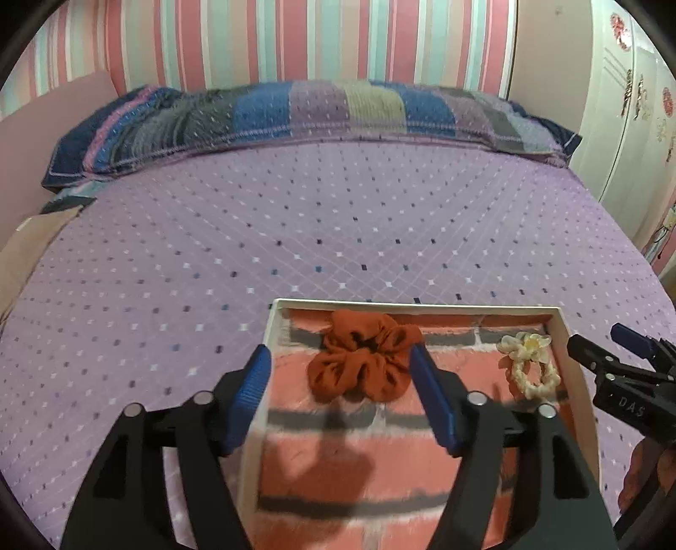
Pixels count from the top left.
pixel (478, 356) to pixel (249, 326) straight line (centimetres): 24
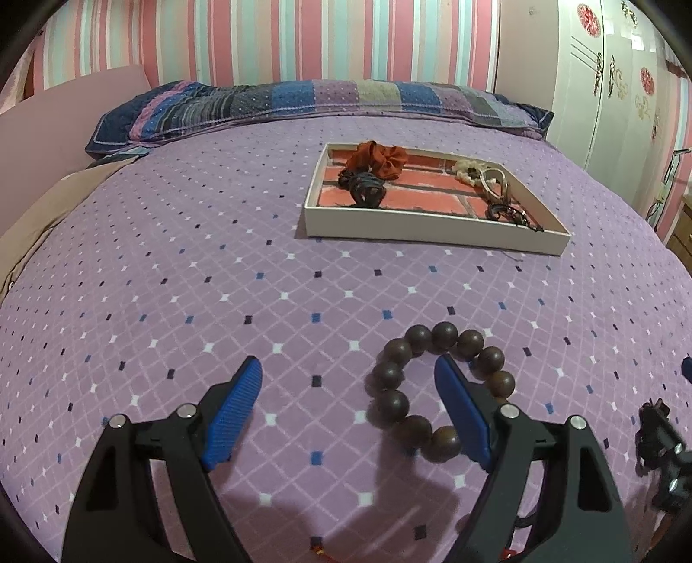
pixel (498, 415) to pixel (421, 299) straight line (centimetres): 15
